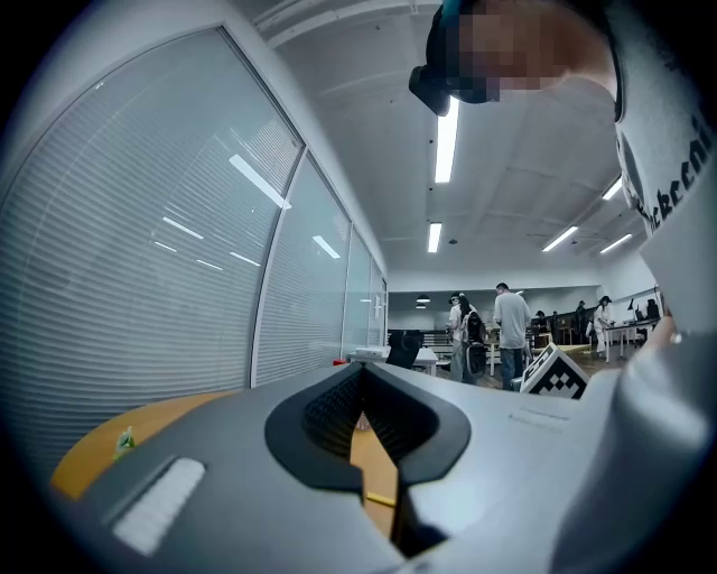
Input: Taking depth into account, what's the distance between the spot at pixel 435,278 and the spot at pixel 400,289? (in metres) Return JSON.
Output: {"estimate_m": 1.01}
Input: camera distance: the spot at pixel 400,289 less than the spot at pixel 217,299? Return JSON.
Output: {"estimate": false}
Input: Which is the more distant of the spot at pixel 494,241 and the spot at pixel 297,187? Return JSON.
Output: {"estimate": "spot at pixel 494,241"}
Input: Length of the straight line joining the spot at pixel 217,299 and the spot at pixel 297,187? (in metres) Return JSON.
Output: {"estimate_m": 0.88}
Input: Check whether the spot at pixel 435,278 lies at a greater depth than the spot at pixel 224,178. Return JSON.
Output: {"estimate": true}
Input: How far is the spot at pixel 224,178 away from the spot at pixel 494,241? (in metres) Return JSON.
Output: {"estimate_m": 5.87}
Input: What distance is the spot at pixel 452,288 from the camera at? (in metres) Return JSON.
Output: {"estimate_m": 4.24}
